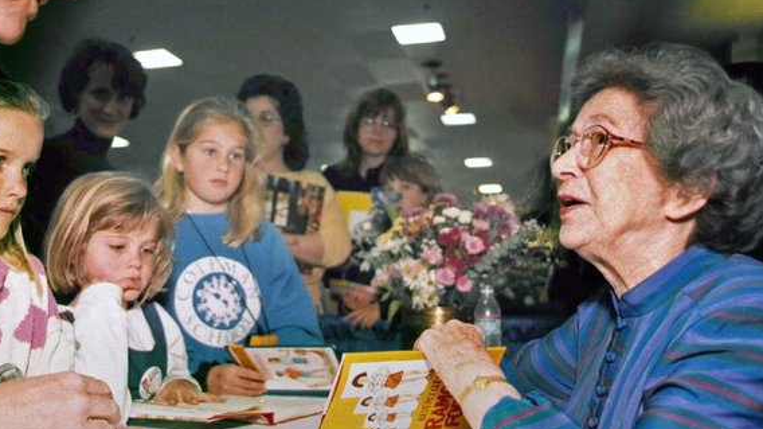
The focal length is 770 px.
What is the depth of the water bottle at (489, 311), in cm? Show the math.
Opposite edges: (486, 283), (489, 347)
Physical size ≈ 19.6 cm
Apparent size = √((489 - 486)² + (347 - 283)²) = 64 px
Depth = focal length × physical size / apparent size = 770 × 19.6 / 64 = 235.8 cm
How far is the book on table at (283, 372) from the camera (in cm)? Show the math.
Opposite edges: (233, 359), (338, 360)
Physical size ≈ 28.4 cm
Apparent size = √((338 - 233)² + (360 - 359)²) = 105 px
Depth = focal length × physical size / apparent size = 770 × 28.4 / 105 = 208.3 cm
